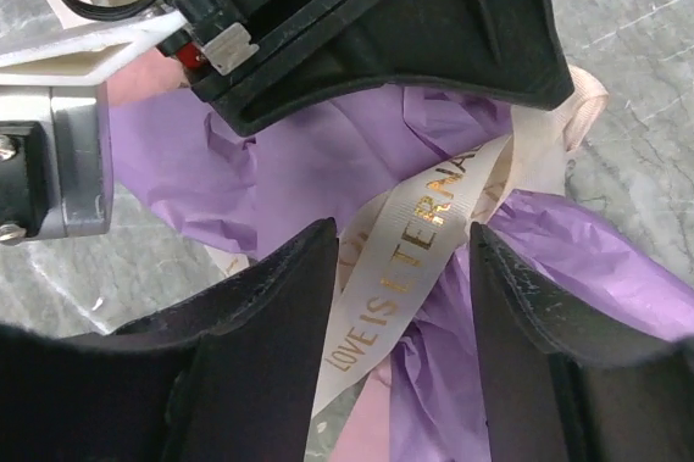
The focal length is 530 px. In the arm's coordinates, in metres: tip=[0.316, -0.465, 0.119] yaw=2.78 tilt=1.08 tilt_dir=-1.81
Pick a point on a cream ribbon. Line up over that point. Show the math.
Cream ribbon: pixel (404, 233)
Going straight down, the gripper lands at: (411, 236)
Error right in the picture: about -0.003 m
Error up in the picture: about 0.001 m
Picture right, in the arm's axes = (cos(yaw), sin(yaw)) = (cos(2.78), sin(2.78)) = (-0.935, 0.354)
Picture up, in the arm's axes = (-sin(yaw), cos(yaw)) = (-0.354, -0.935)
Move = error right * picture right + error up * picture up = -0.003 * (-0.935, 0.354) + 0.001 * (-0.354, -0.935) = (0.002, -0.002) m
Goal = tip + move = (0.316, -0.465) + (0.002, -0.002) = (0.318, -0.467) m
Distance to move = sqrt(0.002^2 + (-0.002)^2) = 0.003 m
Lined up before moving (within 0.02 m)? 0.003 < 0.02, so yes
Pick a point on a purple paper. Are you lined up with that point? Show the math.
Purple paper: pixel (236, 188)
Going straight down, the gripper lands at: (411, 236)
Error right in the picture: about -0.091 m
Error up in the picture: about 0.024 m
Picture right, in the arm's axes = (cos(yaw), sin(yaw)) = (cos(2.78), sin(2.78)) = (-0.935, 0.354)
Picture up, in the arm's axes = (-sin(yaw), cos(yaw)) = (-0.354, -0.935)
Move = error right * picture right + error up * picture up = -0.091 * (-0.935, 0.354) + 0.024 * (-0.354, -0.935) = (0.077, -0.055) m
Goal = tip + move = (0.316, -0.465) + (0.077, -0.055) = (0.393, -0.520) m
Distance to move = sqrt(0.077^2 + (-0.055)^2) = 0.095 m
Lined up (within 0.02 m)? 0.095 >= 0.02, so no
